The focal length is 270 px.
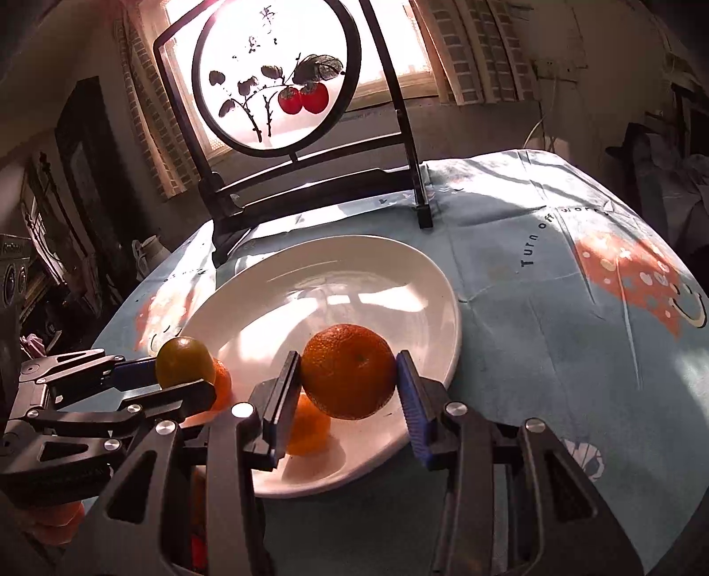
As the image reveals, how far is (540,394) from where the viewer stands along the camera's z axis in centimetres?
12.2

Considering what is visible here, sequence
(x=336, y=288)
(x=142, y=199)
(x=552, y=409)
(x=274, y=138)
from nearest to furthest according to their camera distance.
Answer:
(x=552, y=409), (x=336, y=288), (x=274, y=138), (x=142, y=199)

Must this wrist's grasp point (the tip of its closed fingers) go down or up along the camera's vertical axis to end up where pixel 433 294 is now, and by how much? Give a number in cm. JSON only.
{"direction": "up", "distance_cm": 3.2}

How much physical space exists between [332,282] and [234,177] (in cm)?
102.8

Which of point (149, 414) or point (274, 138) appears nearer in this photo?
point (149, 414)

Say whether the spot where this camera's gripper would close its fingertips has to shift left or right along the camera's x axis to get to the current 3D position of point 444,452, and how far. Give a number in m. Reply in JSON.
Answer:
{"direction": "right", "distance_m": 0.026}

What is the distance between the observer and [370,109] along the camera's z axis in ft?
2.641

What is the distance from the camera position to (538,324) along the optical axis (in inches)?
6.21

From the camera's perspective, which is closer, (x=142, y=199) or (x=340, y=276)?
(x=340, y=276)

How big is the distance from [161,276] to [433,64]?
0.925m

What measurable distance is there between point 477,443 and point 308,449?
10.6 centimetres

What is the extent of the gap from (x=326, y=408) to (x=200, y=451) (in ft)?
0.187

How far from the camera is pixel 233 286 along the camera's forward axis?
289mm

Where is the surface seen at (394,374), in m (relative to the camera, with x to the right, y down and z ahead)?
(0.018, 0.036, 0.111)

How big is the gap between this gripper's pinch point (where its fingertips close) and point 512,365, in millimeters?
102

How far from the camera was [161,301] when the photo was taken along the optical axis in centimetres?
37.4

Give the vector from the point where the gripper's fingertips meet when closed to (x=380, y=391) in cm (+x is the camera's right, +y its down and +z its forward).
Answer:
(1.1, 0.5, -2.3)

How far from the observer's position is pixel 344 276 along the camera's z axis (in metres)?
0.274

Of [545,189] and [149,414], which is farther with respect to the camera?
[545,189]

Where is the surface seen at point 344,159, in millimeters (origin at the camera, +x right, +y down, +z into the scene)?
(-22, -469, 912)

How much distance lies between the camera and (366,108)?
0.804 metres

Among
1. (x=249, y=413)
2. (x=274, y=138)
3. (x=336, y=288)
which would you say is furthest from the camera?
(x=274, y=138)

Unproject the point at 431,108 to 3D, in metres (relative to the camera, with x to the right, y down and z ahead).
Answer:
(0.276, -0.617, 0.756)

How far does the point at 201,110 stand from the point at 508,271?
0.515 metres

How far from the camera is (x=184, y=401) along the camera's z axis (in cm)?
10.9

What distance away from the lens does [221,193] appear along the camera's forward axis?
42.1cm

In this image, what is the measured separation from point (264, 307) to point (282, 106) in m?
0.283
